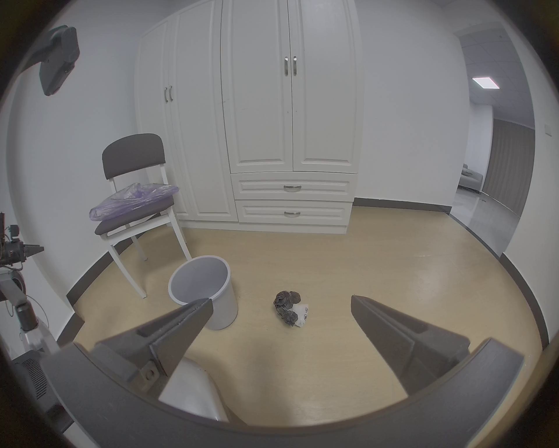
Input: How far is the surface at (398, 220) from me, looking through this camera?
a: 211.5 cm b: 120.3 cm c: 38.9 cm d: 68.4 cm
Output: b: 120.3 cm
Input: How far is the surface at (226, 122) from me, looking through this camera?
a: 238.1 cm b: 134.2 cm c: 75.7 cm
Output: c: 75.7 cm
Input: How far is the surface at (212, 210) from me, looking through this camera?
a: 50.9 cm b: 23.9 cm c: 108.2 cm
Output: c: 108.2 cm
